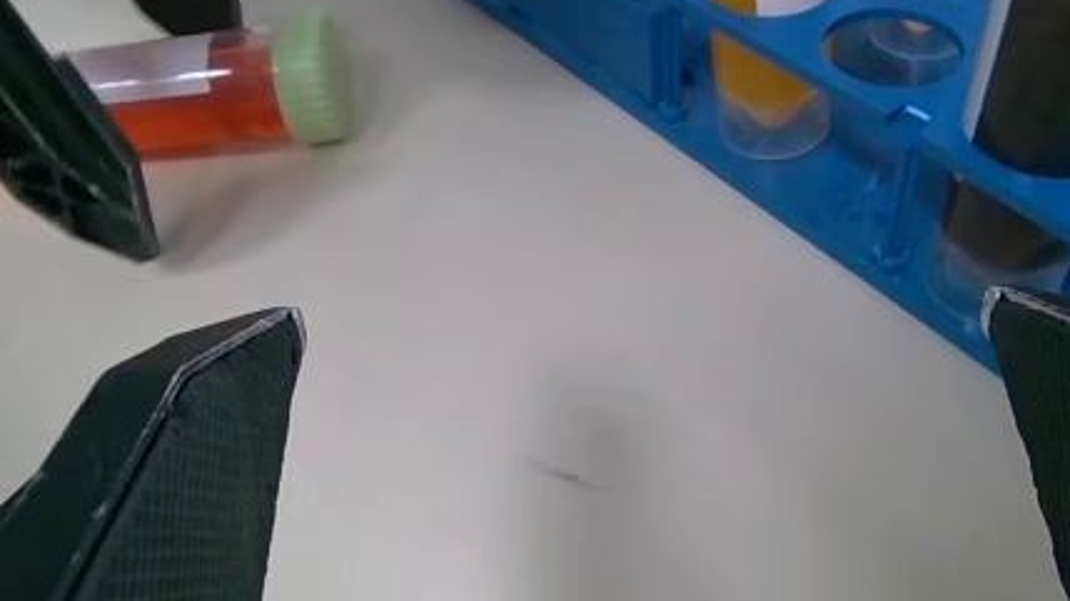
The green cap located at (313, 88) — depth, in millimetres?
253 mm
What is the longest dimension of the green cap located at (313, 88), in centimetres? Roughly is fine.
3 cm
